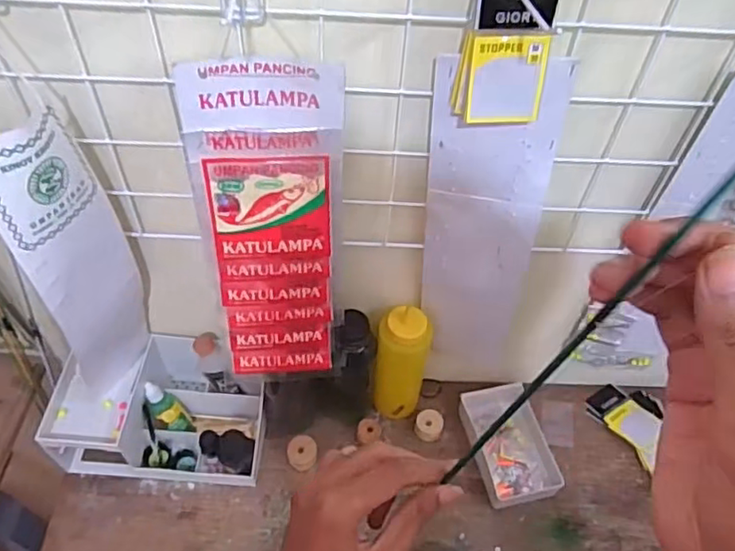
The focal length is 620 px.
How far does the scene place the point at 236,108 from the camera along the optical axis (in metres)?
0.455

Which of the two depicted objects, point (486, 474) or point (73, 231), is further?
point (486, 474)

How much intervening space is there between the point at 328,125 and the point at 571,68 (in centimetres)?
17.9

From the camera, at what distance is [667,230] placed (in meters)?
0.195

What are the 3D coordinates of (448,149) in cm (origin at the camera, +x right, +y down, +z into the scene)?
(6.5, -10.1, 49.1)

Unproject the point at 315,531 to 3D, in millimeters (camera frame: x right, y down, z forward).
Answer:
(-27, 136, 327)

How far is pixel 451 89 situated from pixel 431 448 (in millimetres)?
485

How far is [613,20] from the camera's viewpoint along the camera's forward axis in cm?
42.2

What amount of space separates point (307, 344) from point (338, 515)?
1.013 feet

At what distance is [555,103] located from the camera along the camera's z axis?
45.1 centimetres

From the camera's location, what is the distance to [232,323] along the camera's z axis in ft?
1.959

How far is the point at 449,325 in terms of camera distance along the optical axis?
0.832 m

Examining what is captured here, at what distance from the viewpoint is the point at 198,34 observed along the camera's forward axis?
1.427 feet

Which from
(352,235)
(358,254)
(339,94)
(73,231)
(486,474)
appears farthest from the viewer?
(486,474)

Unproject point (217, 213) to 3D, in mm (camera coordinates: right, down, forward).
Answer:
(-124, -52, 509)

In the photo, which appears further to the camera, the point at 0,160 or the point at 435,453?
the point at 435,453

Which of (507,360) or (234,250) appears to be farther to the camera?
(507,360)

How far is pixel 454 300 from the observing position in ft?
2.618

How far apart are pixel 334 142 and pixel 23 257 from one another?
254 millimetres

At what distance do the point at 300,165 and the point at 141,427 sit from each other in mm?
401

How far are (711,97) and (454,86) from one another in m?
0.197

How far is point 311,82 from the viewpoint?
444 mm

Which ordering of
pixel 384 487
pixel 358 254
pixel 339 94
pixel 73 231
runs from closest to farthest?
pixel 384 487, pixel 339 94, pixel 73 231, pixel 358 254
